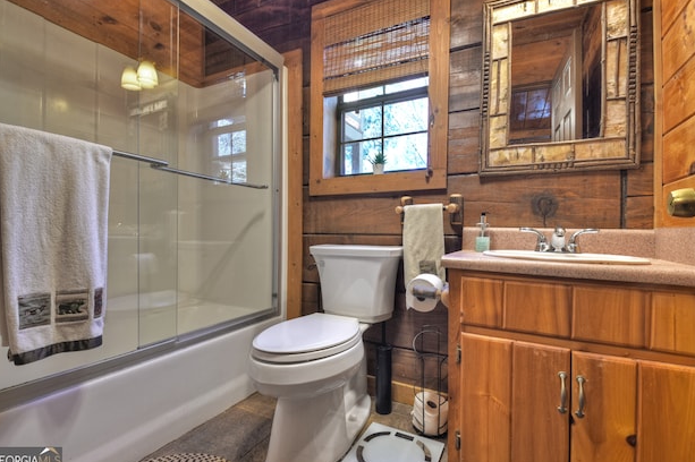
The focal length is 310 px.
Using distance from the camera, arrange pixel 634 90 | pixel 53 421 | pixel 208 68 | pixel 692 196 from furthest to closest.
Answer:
1. pixel 208 68
2. pixel 634 90
3. pixel 53 421
4. pixel 692 196

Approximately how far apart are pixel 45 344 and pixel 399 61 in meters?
1.76

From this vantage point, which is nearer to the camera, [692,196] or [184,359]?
[692,196]

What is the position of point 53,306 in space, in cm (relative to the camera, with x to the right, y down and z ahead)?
(-85, 22, 91)

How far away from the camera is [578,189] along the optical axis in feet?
3.97

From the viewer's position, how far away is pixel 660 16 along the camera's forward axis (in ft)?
3.54

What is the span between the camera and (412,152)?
1590mm

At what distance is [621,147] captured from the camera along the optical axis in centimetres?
114

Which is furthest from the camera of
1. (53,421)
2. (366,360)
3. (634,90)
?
(366,360)

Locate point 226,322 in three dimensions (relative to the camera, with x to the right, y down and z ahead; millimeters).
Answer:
(-624, 470, 1591)

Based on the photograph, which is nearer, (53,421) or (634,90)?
(53,421)

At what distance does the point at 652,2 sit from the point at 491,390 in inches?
59.5

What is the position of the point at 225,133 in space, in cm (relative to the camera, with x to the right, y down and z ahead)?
(-79, -64, 199)

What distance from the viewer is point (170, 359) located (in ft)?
4.16

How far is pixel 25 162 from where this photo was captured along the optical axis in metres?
0.87

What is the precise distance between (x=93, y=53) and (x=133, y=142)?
1.81ft

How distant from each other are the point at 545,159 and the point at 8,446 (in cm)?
203

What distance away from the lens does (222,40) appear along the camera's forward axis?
1.69m

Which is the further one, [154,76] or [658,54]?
[154,76]

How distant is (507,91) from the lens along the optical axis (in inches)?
52.0

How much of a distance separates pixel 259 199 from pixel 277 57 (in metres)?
0.85

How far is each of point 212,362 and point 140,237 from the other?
80 centimetres

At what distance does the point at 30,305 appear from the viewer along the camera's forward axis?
34.1 inches
